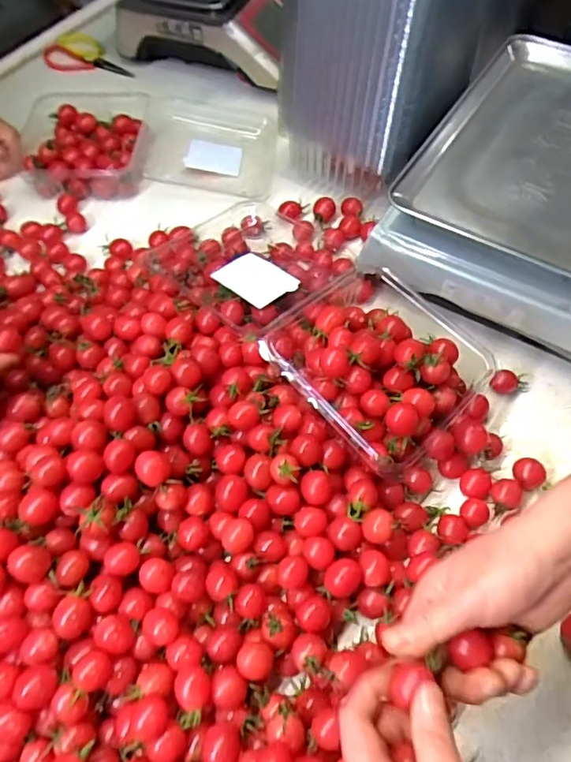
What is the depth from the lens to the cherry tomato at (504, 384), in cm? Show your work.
Edge pixels: (489, 382), (520, 382)
Real span parallel to the image plane ≈ 3.2 cm
Span in pixels = 520 - 489 = 31 px
Focal length ≈ 560 px
Depth = focal length * real span / span in pixels = 560 * 3.2 / 31 = 57.8 cm
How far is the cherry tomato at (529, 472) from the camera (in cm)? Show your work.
Edge pixels: (512, 474), (546, 474)
Real span parallel to the image plane ≈ 3.3 cm
Span in pixels = 546 - 512 = 34 px
Depth = focal length * real span / span in pixels = 560 * 3.3 / 34 = 54.4 cm
